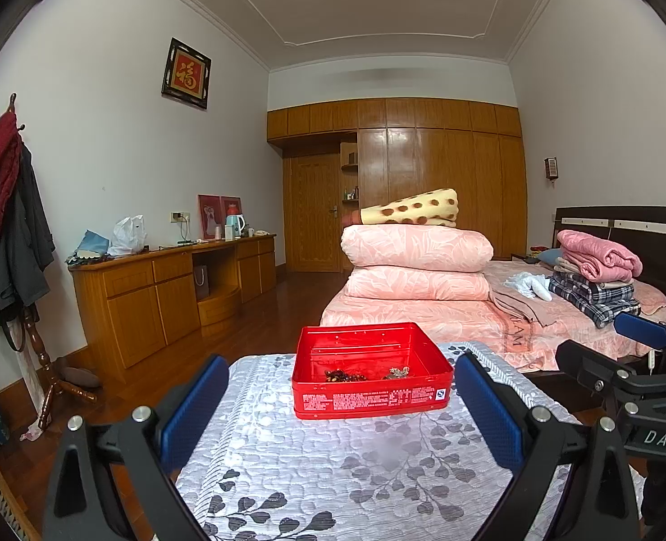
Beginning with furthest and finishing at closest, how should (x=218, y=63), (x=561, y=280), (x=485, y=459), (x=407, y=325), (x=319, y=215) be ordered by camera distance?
(x=319, y=215), (x=218, y=63), (x=561, y=280), (x=407, y=325), (x=485, y=459)

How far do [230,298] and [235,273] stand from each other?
0.31 metres

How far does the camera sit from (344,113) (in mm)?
3438

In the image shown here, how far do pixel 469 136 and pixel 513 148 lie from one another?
660 mm

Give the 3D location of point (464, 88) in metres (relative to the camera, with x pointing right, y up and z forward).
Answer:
(1.831, 2.614, 2.993)

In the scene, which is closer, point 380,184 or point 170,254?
point 170,254

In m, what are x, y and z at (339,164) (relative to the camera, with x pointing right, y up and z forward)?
(0.086, 1.639, 4.062)

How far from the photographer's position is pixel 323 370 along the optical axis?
526 mm

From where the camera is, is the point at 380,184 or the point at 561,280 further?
the point at 380,184

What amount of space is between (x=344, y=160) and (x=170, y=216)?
2531mm

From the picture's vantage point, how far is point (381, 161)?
11.298ft

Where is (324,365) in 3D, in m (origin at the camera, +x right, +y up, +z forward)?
(-0.018, -0.196, 0.553)

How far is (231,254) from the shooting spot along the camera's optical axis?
2.39 meters

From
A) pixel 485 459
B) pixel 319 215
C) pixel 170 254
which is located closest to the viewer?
pixel 485 459

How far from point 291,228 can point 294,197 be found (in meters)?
0.51

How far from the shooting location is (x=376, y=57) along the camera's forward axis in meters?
3.20

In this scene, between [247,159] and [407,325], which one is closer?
[407,325]

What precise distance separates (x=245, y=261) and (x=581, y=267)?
256.7cm

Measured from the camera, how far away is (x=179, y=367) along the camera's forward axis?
1359 millimetres

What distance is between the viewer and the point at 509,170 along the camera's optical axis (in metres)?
3.03

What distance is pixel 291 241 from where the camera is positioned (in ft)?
14.61

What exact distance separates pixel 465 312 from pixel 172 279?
169.7 cm

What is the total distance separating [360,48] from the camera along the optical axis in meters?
3.07
